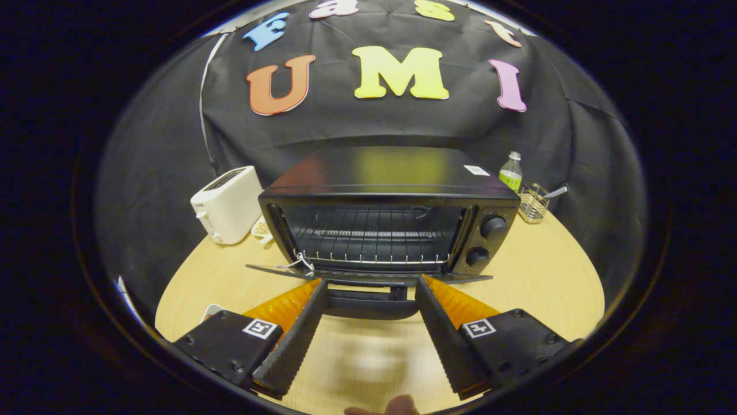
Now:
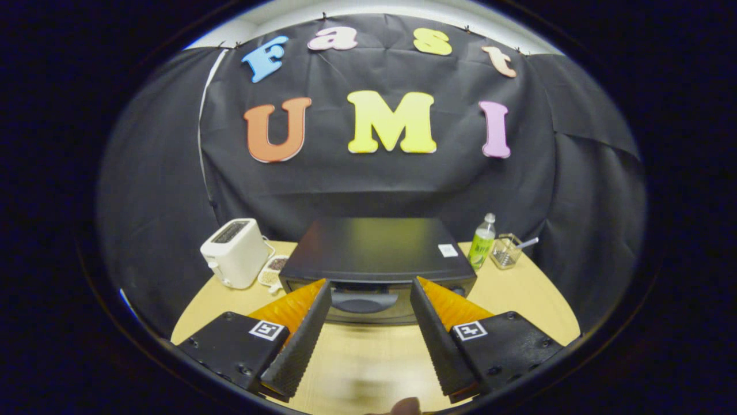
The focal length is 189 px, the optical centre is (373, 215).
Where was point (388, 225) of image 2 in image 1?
[401, 152]
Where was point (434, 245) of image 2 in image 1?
[459, 166]
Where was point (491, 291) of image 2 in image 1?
[520, 248]
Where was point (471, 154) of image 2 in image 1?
[486, 103]
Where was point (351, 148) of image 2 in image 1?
[358, 94]
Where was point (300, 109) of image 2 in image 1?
[303, 65]
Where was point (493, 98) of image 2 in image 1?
[502, 59]
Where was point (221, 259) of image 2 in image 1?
[209, 205]
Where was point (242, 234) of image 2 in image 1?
[236, 178]
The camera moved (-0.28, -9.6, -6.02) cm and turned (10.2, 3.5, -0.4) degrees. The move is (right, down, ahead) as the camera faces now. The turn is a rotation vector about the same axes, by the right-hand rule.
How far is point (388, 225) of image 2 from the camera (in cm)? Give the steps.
Match in image 1: (401, 152)
Lens distortion: too large to triangulate
Depth by eye ≈ 40.1 cm
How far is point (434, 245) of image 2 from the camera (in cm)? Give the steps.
Match in image 1: (459, 166)
Lens distortion: too large to triangulate
Depth by eye ≈ 32.2 cm
